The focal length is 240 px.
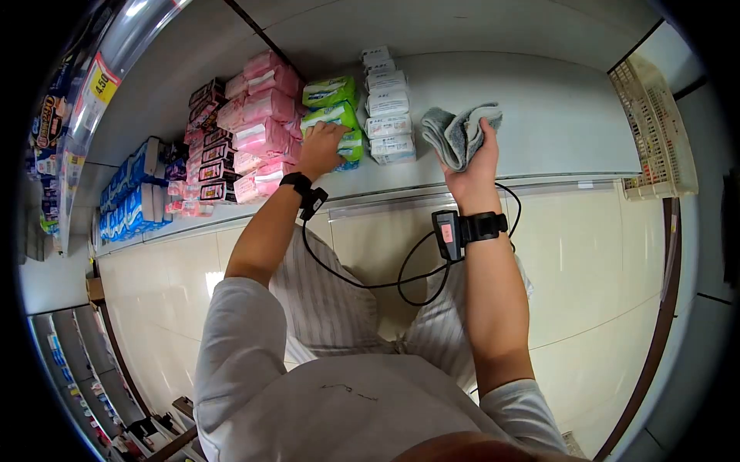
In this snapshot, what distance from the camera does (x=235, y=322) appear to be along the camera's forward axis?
0.214 m

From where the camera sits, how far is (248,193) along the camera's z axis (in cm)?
56.8

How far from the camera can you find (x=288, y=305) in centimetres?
40.0

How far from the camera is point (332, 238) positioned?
2.650 ft

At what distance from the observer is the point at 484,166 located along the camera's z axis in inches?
11.62

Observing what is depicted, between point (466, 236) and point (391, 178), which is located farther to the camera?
point (391, 178)

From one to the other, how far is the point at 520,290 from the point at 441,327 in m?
0.161

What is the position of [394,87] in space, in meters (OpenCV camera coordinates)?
(0.036, -0.349, 0.501)

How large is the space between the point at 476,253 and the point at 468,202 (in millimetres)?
71

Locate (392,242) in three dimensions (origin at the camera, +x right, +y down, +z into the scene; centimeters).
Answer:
(4.0, 3.9, 75.7)

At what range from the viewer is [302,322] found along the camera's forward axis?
0.407 meters

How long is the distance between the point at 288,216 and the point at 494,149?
35.2 cm

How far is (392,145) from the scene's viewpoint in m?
0.504

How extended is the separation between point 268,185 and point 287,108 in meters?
0.201

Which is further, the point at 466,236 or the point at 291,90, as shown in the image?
the point at 291,90

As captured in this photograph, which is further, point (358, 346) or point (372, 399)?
point (358, 346)

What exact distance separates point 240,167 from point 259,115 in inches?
8.92

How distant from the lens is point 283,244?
1.285ft

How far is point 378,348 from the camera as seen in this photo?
521 millimetres

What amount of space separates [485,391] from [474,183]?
29.4 cm

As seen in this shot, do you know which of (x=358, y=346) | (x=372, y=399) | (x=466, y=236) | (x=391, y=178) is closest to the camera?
(x=372, y=399)

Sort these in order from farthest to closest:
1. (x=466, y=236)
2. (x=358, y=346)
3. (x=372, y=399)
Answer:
(x=358, y=346) > (x=466, y=236) > (x=372, y=399)

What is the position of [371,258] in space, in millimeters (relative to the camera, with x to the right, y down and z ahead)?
(-26, 89, 766)
